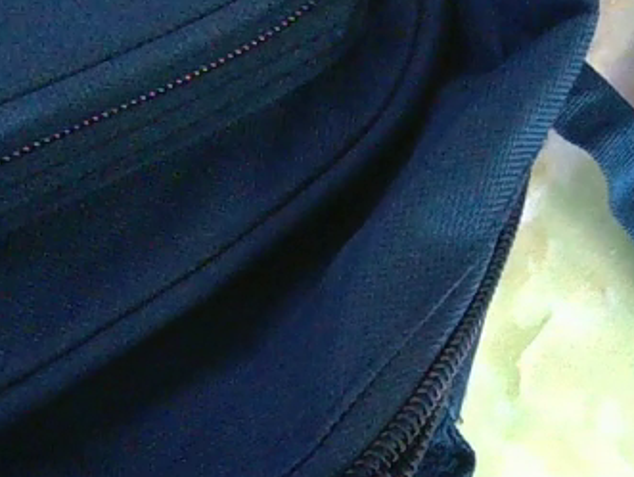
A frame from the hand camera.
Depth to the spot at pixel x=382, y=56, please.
The spot at pixel x=382, y=56 sits about 15.8 cm away.
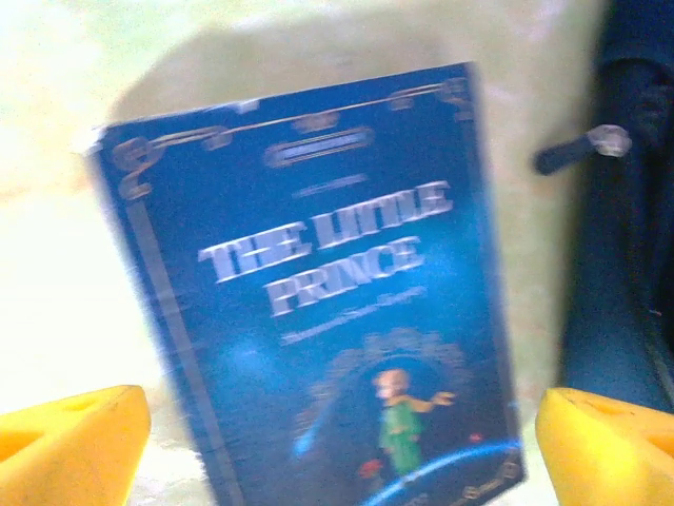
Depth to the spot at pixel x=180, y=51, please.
The spot at pixel x=180, y=51 sits about 13.8 cm away.
